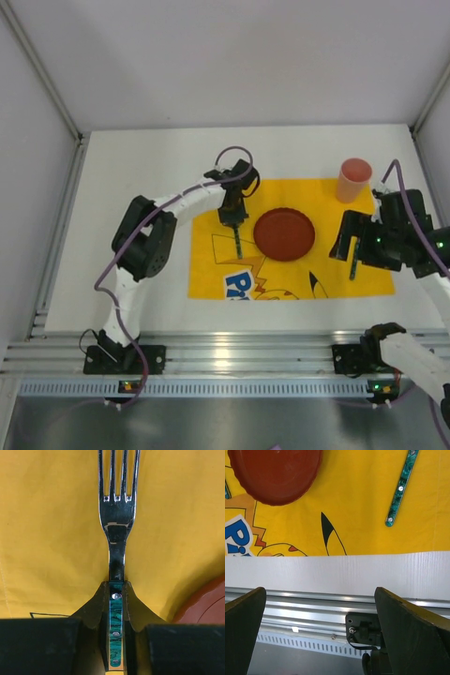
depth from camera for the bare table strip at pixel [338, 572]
34.9 cm or so.
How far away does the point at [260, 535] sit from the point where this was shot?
It's 36.0 cm away.
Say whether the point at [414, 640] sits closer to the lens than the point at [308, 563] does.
yes
